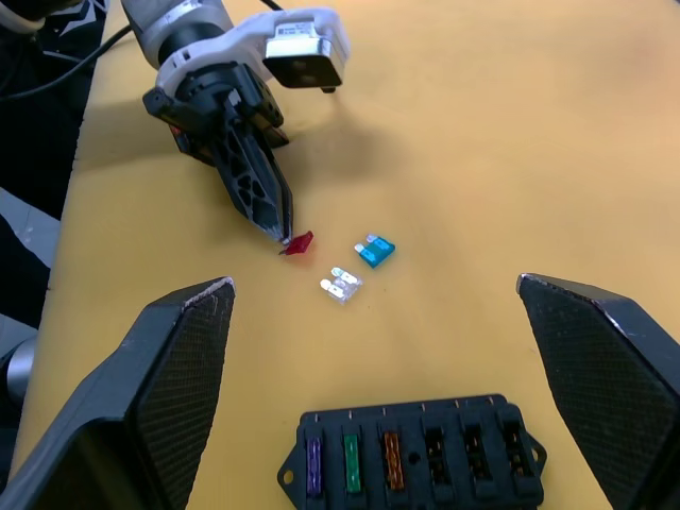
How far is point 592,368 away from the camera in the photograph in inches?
2.98

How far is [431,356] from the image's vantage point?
206 mm

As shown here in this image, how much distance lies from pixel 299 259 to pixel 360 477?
12.4 centimetres

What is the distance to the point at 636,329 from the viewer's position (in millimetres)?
69

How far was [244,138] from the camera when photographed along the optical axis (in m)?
0.242

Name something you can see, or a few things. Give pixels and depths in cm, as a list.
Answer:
- pale grey fuse [340, 286]: 22.9 cm
- teal fuse [376, 251]: 23.6 cm

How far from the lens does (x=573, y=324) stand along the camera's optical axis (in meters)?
0.082

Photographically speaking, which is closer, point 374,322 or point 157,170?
point 374,322

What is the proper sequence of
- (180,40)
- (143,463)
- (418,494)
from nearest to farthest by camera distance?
(143,463), (418,494), (180,40)

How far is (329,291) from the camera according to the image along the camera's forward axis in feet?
0.746

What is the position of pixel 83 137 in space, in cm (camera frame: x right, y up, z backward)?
(-20.5, 9.3, -32.5)

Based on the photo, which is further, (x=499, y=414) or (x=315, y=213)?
(x=315, y=213)

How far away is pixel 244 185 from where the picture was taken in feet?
0.805

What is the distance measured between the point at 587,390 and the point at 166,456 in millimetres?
76

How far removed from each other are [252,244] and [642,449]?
214 millimetres

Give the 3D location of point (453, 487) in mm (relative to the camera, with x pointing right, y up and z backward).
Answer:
(40, -84, -147)

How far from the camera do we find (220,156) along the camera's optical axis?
0.822 feet

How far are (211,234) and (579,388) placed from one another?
0.722ft
